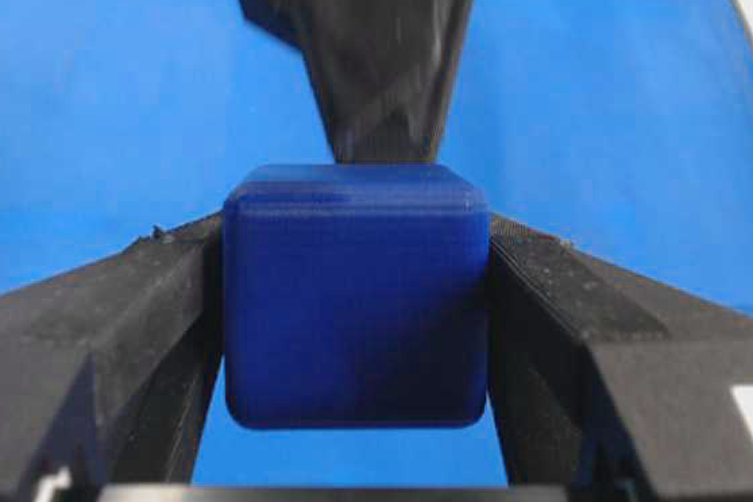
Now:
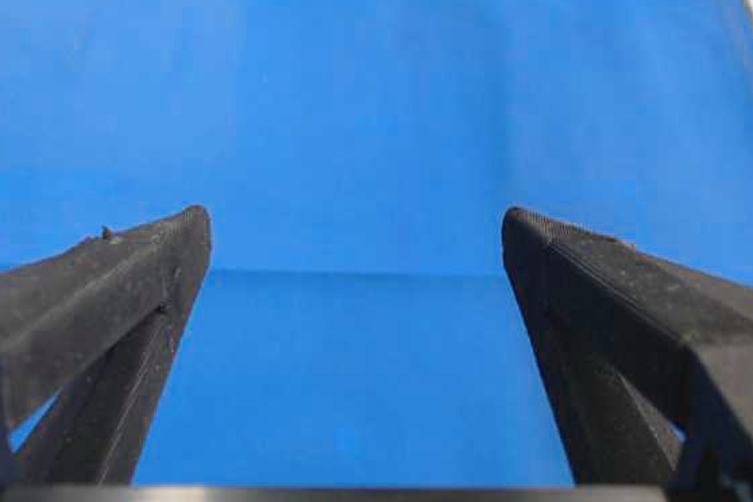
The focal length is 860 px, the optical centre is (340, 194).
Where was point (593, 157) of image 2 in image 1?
[588, 179]
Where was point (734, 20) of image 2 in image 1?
[730, 34]
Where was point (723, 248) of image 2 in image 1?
[723, 272]
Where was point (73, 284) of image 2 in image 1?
on the gripper
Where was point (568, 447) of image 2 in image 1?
on the gripper
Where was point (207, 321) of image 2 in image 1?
hidden
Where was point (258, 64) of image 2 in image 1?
[247, 90]
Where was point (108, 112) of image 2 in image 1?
[95, 143]
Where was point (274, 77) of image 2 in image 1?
[263, 103]
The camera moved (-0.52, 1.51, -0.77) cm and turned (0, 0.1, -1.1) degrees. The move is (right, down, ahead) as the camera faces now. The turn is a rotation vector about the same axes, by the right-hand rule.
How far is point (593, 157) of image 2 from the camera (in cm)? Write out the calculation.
Match in image 1: (588, 179)
Lens distortion: small
Without the rotation = (588, 179) rotated by (0, -0.1, 1.1) degrees = (587, 184)
Parallax in y = 184 - 157 = 27 px
Pixels from centre = 184 - 194 = -10 px
Depth = (focal length · move down - pixels from centre · move ahead) / parallax = (860 · 1.51 - (-10) · (-0.77)) / 27 = (1298.6 - 7.7) / 27 = 1290.9 / 27 = 47.8 cm
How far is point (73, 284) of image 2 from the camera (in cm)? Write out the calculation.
Match in image 1: it moves with the camera, so can't triangulate
Depth by eye ≈ 11.5 cm
